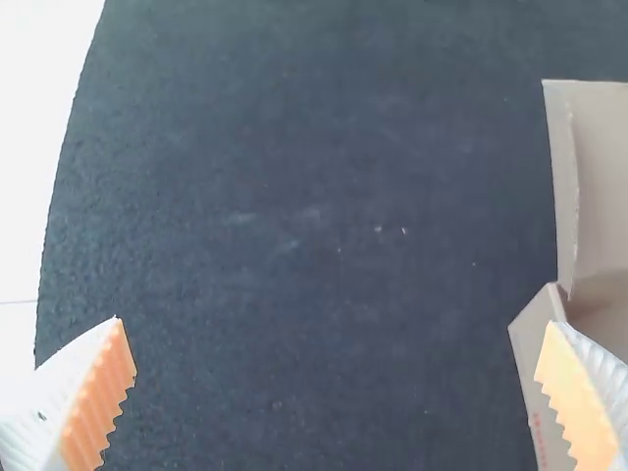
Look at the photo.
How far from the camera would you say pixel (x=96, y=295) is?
It's roughly 392 mm from the lens.
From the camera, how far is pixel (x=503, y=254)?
Depth: 420 mm.
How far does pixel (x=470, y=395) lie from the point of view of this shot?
I'd estimate 367 mm.
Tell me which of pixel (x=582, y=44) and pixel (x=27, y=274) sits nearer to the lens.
Pixel (x=27, y=274), it seems.
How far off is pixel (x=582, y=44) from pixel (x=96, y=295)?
Estimated: 590 mm.
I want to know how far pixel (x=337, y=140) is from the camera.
466 mm.
